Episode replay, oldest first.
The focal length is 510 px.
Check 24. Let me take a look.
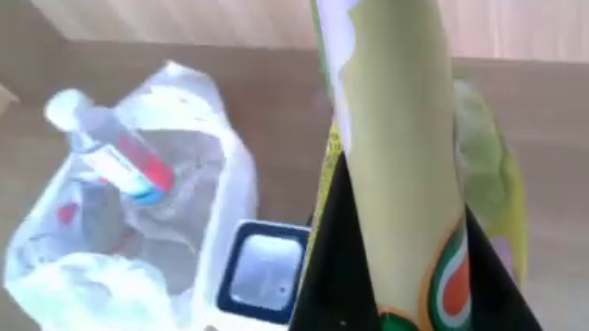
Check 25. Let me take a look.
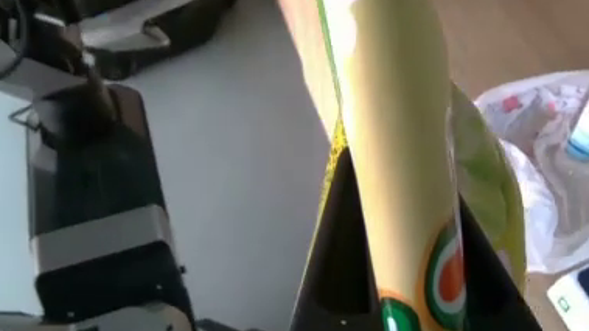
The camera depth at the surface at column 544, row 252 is 556 mm.
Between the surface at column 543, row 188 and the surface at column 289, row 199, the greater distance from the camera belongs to the surface at column 289, row 199.
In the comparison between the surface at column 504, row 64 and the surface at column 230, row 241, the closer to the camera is the surface at column 504, row 64.
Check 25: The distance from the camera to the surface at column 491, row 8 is 884 mm.
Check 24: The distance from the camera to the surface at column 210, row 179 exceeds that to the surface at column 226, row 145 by 96 mm.
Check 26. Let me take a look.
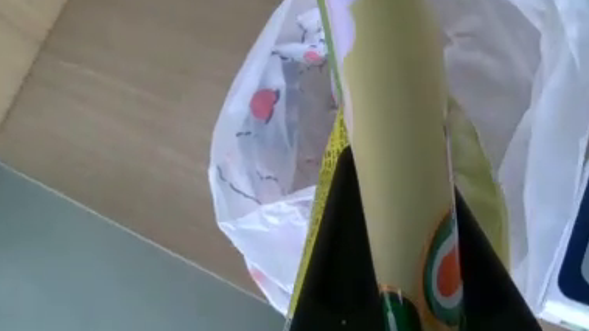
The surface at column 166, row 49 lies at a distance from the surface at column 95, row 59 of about 93 mm.
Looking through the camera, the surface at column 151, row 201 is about 505 mm away.
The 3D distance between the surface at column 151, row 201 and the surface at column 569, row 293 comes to 374 mm.
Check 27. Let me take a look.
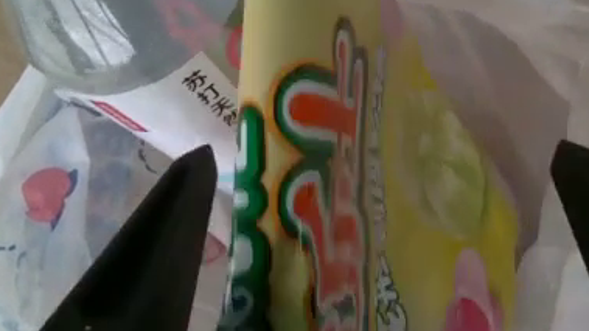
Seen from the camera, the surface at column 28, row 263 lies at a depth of 208 mm.
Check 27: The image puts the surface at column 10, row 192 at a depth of 202 mm.
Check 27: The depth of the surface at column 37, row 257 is 210 mm.
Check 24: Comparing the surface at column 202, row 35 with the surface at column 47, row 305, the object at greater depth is the surface at column 202, row 35.
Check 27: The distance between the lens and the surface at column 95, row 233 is 224 mm.
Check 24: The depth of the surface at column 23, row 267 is 556 mm.
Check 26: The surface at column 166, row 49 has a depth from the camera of 547 mm.
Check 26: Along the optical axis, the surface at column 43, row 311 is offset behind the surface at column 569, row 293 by 1114 mm.
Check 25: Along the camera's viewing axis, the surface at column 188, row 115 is 1823 mm out.
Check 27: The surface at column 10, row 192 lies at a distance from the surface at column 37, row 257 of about 28 mm.
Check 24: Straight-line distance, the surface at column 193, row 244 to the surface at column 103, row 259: 102 mm.
